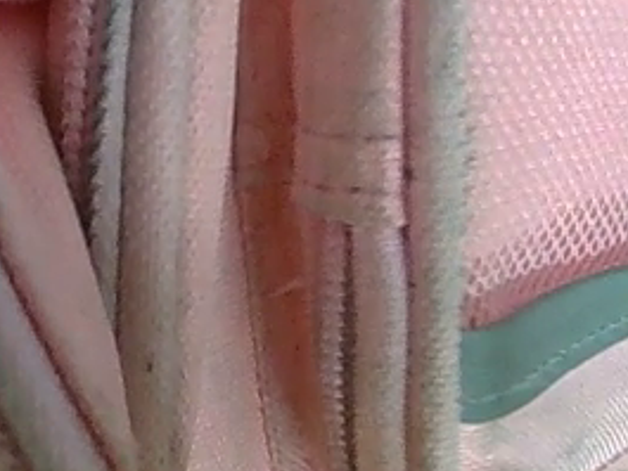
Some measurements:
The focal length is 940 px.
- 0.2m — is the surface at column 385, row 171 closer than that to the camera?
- Yep
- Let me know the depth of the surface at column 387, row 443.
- 0.115m
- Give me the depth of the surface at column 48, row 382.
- 0.062m
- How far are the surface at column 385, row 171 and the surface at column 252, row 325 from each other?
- 0.028m
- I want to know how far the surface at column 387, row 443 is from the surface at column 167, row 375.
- 0.038m
